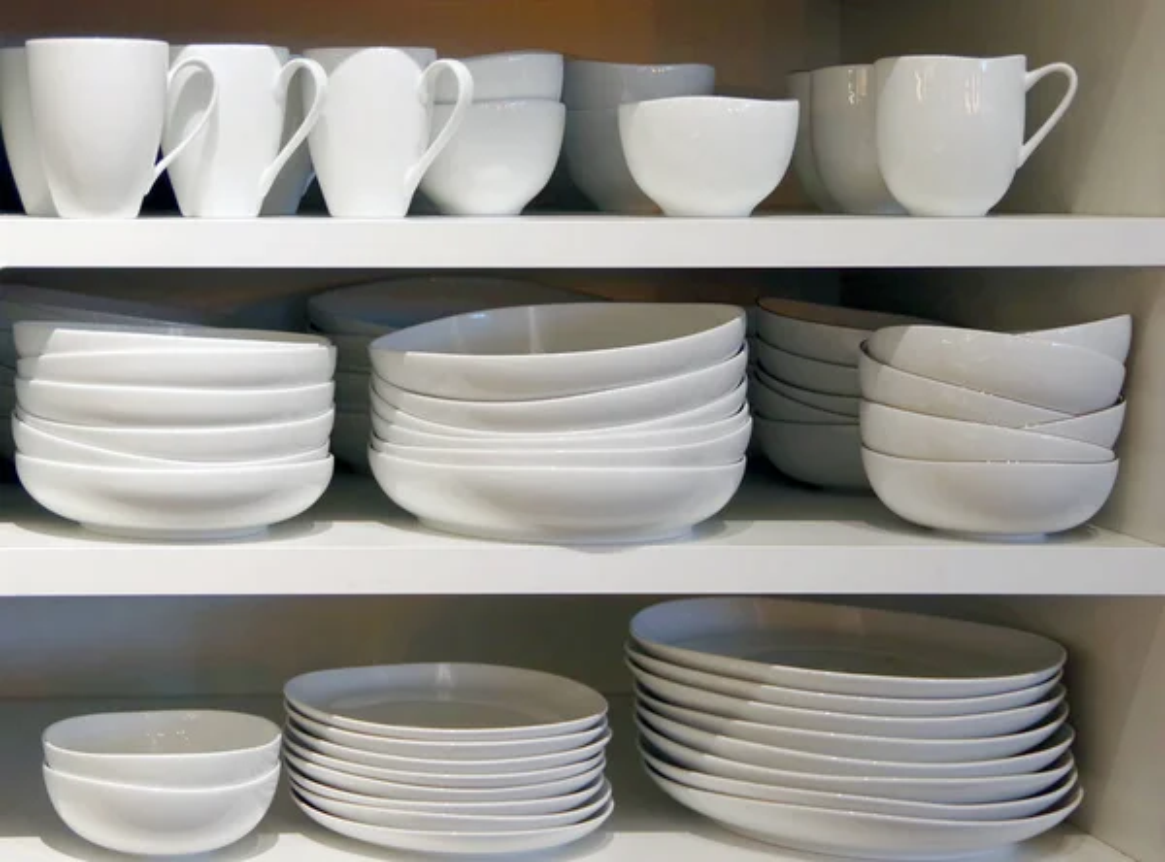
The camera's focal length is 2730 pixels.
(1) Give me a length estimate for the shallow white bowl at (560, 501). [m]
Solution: 0.21
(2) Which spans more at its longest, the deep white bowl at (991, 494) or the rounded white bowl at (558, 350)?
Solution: rounded white bowl
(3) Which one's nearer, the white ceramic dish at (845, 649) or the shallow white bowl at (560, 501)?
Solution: shallow white bowl
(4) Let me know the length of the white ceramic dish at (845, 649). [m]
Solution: 0.29
